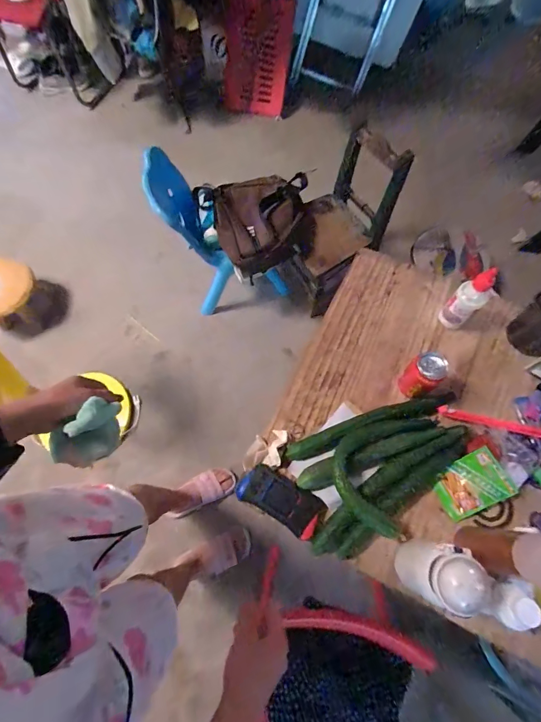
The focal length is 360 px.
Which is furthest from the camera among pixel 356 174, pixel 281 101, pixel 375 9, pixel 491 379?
pixel 281 101

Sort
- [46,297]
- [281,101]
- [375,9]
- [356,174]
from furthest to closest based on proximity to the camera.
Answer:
[281,101]
[375,9]
[46,297]
[356,174]

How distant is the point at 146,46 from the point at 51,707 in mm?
1876

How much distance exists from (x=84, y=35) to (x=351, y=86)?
134.3 cm

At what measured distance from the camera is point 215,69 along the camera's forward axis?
1.811 metres

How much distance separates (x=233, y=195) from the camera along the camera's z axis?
119.0 centimetres

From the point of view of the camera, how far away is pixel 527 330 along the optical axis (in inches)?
30.37

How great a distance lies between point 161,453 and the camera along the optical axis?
1.422 metres

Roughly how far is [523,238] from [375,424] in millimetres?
1325

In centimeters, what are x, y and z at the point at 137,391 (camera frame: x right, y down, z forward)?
(-53.3, 12.3, 144.4)

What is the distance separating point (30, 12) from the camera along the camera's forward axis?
5.952 ft

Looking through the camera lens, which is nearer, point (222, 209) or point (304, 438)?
point (304, 438)

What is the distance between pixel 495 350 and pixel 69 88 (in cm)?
265.1

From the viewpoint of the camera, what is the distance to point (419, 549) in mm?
611

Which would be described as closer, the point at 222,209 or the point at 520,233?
the point at 222,209

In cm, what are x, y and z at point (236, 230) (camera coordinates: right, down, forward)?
(-11.6, -44.1, 121.8)

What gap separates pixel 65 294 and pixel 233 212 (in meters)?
0.835

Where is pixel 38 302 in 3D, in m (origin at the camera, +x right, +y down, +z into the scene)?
(-0.958, -0.242, 1.485)

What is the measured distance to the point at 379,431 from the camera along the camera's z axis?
27.25 inches

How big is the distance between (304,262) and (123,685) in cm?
111.8

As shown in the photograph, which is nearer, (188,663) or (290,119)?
(188,663)

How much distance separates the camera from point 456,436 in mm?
654

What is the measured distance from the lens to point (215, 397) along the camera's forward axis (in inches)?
58.82
